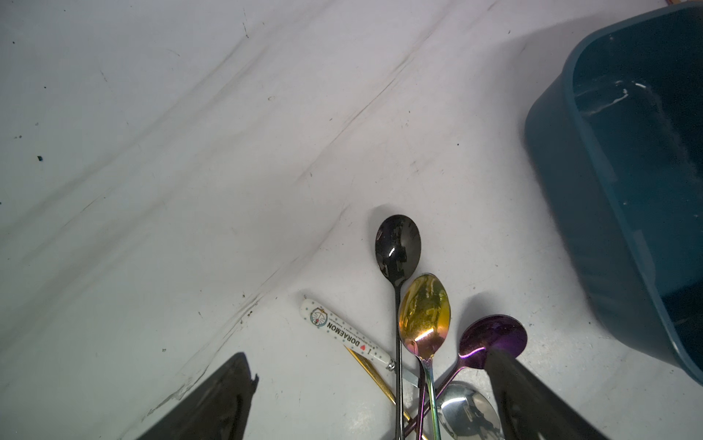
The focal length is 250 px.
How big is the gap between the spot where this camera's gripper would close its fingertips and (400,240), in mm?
105

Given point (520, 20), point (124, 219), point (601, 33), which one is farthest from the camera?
point (520, 20)

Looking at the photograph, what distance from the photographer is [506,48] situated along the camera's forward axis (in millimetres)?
242

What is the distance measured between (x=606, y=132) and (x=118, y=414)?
0.472 meters

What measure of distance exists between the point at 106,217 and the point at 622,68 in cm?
46.7

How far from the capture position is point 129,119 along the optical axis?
21.8 centimetres

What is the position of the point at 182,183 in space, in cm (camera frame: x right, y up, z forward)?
(-15.6, 3.0, 21.2)

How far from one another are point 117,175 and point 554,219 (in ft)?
1.266

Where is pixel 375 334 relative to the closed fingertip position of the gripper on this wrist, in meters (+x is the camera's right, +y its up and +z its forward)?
(0.011, -0.038, 0.110)

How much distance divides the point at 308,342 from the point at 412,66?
0.825 feet

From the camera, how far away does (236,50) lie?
0.754ft

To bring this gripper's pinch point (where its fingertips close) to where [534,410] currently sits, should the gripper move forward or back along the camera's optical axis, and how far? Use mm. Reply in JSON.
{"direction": "back", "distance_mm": 28}

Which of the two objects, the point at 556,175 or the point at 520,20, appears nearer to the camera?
the point at 556,175

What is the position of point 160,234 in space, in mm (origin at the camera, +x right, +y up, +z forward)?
(-170, -11, 206)

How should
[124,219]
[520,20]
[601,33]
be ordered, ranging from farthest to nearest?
[520,20], [124,219], [601,33]

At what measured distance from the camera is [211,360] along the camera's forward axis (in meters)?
0.196

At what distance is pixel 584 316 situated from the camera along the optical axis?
0.214 metres

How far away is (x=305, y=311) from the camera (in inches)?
7.47

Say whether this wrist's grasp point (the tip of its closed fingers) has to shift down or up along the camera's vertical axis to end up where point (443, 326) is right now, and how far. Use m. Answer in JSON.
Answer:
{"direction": "down", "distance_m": 0.024}

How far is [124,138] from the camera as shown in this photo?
21.5 centimetres

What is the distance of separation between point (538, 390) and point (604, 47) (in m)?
0.245

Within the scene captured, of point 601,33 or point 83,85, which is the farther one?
point 83,85

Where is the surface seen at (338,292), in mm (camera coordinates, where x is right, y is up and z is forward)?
(-20, -56, 208)

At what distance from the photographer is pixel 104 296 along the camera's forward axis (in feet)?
0.651

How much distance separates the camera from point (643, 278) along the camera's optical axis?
6.18 inches

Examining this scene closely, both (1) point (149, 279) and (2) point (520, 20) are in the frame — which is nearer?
(1) point (149, 279)

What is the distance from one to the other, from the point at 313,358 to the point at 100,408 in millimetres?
164
